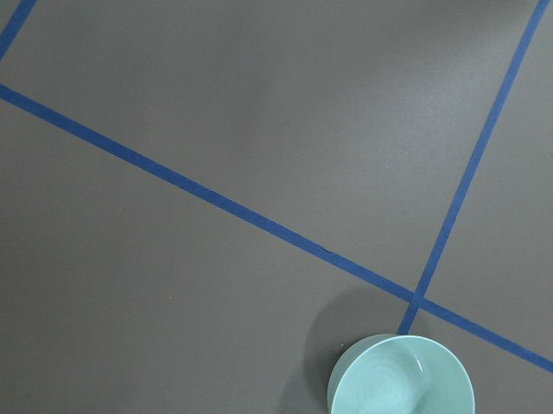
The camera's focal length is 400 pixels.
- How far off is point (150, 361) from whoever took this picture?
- 32.0 centimetres.
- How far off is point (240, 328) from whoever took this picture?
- 33.2 centimetres.
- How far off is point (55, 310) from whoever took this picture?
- 31.0 centimetres.
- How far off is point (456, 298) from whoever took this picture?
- 36.4 centimetres.
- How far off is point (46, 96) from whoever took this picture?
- 31.4 centimetres.
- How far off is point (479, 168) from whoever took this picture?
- 37.1 centimetres.
